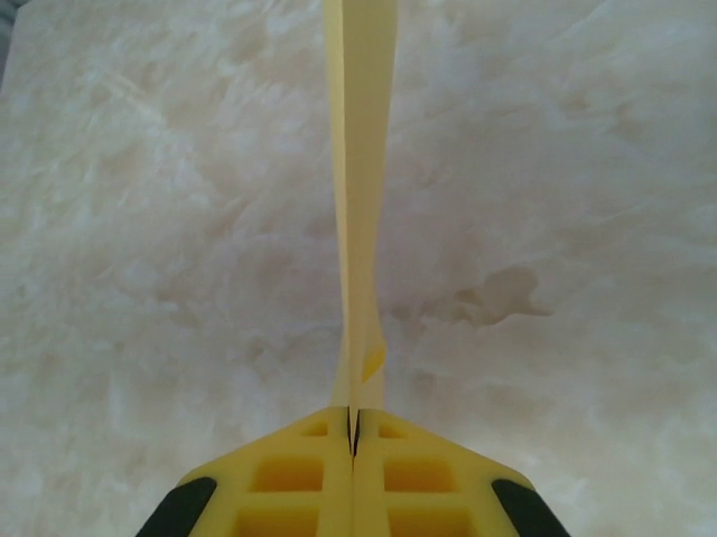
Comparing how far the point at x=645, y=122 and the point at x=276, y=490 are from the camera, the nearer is the point at x=276, y=490.
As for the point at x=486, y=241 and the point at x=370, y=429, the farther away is the point at x=486, y=241.
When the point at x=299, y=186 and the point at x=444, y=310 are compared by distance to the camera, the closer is the point at x=444, y=310.
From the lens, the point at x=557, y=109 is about 0.23 m away.
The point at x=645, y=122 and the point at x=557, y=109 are 0.04 m apart.
